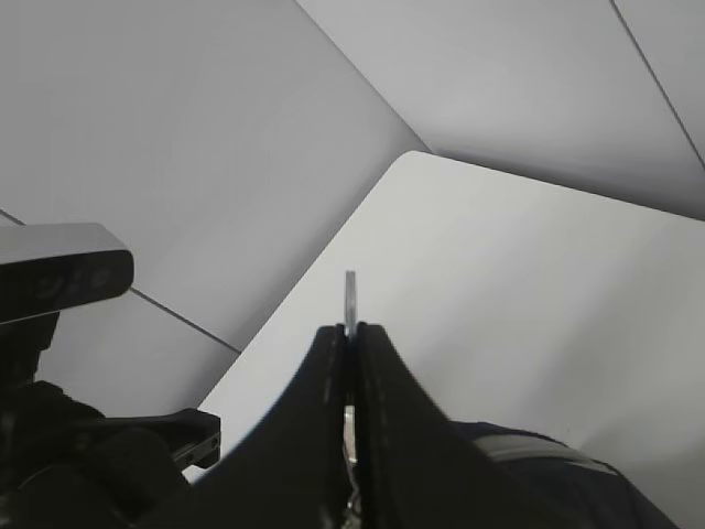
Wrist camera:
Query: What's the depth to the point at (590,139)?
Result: The depth at the point at (590,139) is 42.9 cm.
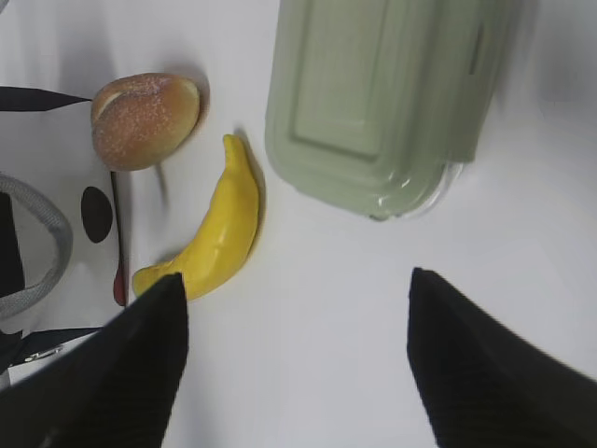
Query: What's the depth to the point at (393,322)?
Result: The depth at the point at (393,322) is 26.3 cm.
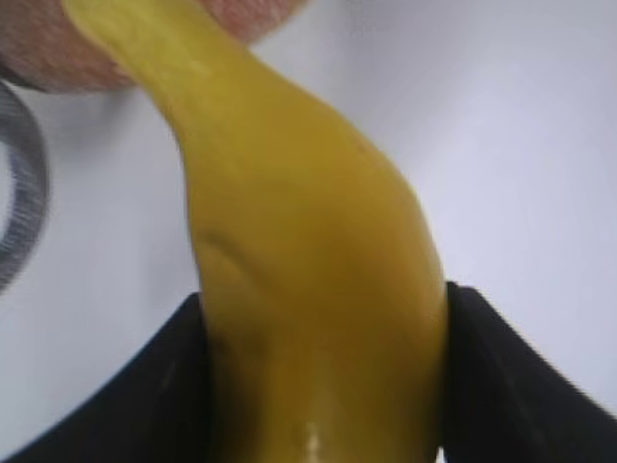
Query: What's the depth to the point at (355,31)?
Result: The depth at the point at (355,31) is 22.9 cm.
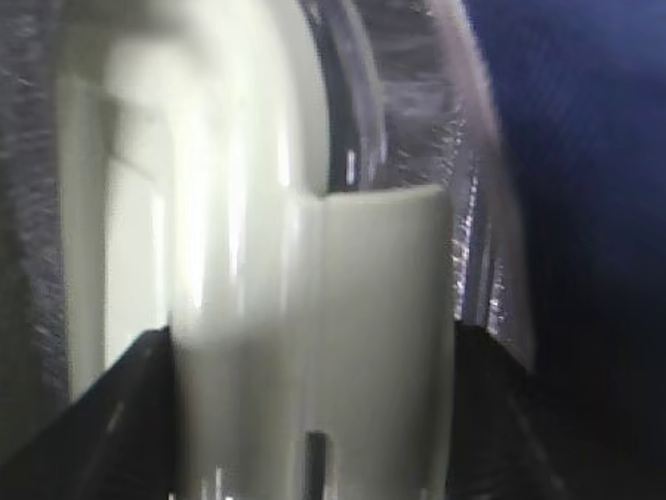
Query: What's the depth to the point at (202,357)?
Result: The depth at the point at (202,357) is 9.7 cm.
